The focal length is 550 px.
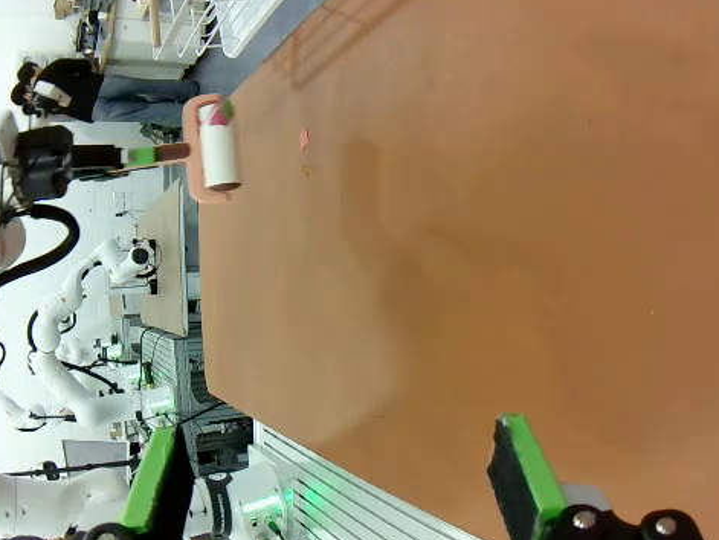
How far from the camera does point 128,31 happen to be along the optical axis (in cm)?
296.5

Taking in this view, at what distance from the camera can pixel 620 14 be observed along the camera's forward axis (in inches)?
12.72

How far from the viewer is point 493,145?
445 millimetres

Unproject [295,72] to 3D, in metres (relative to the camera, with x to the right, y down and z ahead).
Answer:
(-0.101, -0.316, 0.842)

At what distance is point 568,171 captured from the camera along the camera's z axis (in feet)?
1.229

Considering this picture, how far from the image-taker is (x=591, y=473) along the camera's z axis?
347 mm

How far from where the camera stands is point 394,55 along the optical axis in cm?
58.2

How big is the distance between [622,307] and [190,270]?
5.724 ft

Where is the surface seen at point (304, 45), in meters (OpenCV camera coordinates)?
(-0.084, -0.350, 0.807)

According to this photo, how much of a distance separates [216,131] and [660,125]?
0.508 metres

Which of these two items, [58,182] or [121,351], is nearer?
[58,182]

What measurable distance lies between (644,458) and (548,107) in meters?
0.259

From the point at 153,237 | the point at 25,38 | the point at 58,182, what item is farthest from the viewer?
the point at 25,38

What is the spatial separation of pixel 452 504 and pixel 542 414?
0.154 m

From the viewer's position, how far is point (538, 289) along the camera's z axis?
0.402 m

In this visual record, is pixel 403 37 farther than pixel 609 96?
Yes

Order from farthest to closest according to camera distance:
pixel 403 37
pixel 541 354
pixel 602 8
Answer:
1. pixel 403 37
2. pixel 541 354
3. pixel 602 8

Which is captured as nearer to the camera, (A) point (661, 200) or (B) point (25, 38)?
(A) point (661, 200)

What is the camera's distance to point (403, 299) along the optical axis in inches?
22.24

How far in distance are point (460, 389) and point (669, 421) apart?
21.2 centimetres

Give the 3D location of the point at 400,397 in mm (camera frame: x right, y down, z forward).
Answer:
(43, 133, 567)

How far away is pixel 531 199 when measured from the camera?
1.339 feet

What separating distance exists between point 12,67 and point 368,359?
3.509m
